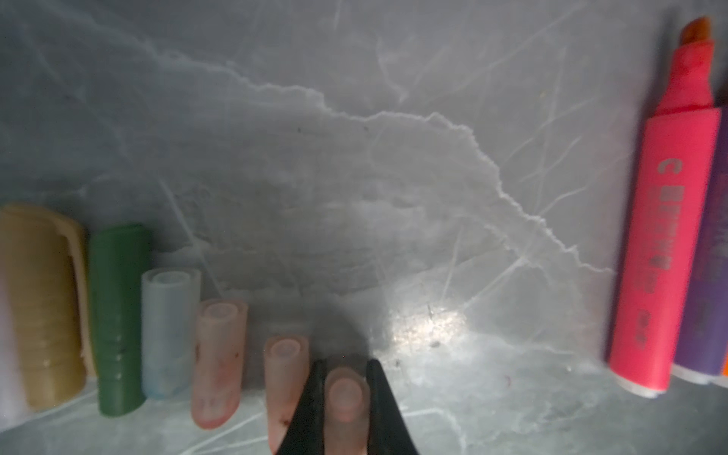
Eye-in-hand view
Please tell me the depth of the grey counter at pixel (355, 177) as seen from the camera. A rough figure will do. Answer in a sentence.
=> In this image, the depth of the grey counter at pixel (355, 177) is roughly 86 millimeters.
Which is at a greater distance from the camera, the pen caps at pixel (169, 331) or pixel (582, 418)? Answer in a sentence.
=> Checking the pen caps at pixel (169, 331) against pixel (582, 418), the farther from the camera turns out to be pixel (582, 418).
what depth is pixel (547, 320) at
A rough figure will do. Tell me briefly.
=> The photo places pixel (547, 320) at a depth of 103 millimeters.
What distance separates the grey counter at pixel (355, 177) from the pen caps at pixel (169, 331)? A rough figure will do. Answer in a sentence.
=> The Euclidean distance from the grey counter at pixel (355, 177) to the pen caps at pixel (169, 331) measures 72 millimeters.
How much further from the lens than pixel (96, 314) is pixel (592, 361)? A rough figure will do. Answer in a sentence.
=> The depth gap between pixel (96, 314) and the farther pixel (592, 361) is 33 millimeters.
